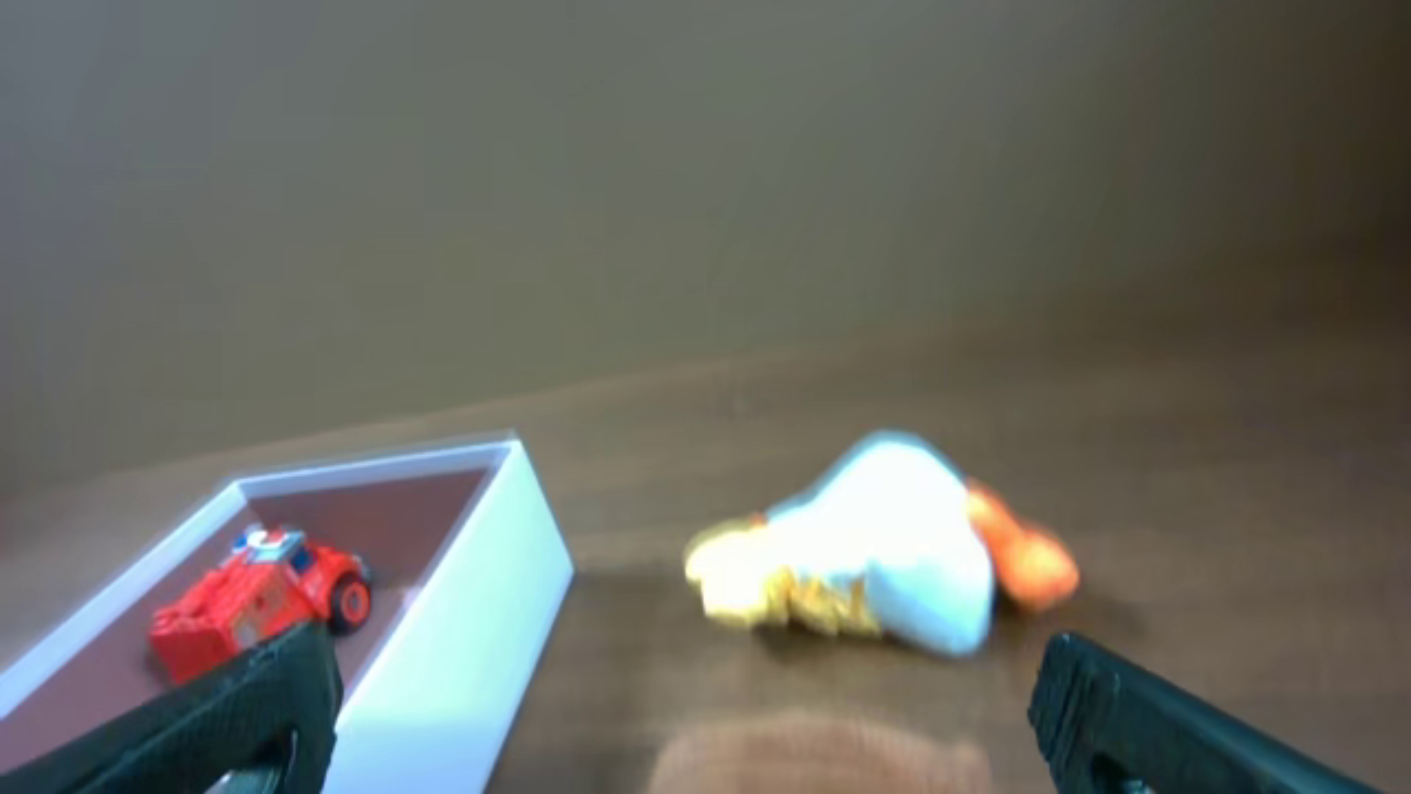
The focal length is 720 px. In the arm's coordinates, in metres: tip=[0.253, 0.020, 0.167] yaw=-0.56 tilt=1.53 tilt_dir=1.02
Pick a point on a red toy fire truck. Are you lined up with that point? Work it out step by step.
Red toy fire truck: pixel (287, 581)
Where the gripper would land if lowered vertically: below the picture
Gap right in the picture ≈ -0.250 m
Gap up in the picture ≈ 0.214 m
Picture right, in the arm's axes = (cos(yaw), sin(yaw)) = (cos(-0.56), sin(-0.56)) = (0.847, -0.531)
Picture up, in the arm's axes = (-sin(yaw), cos(yaw)) = (0.531, 0.847)
Move = gap right × picture right + gap up × picture up = -0.250 × (0.847, -0.531) + 0.214 × (0.531, 0.847) = (-0.098, 0.314) m
Goal = tip + move = (0.253, 0.020) + (-0.098, 0.314) = (0.155, 0.334) m
Length of the move = √((-0.098)² + 0.314²) = 0.329 m
Lined up (within 0.02 m)? 0.329 ≥ 0.02, so no
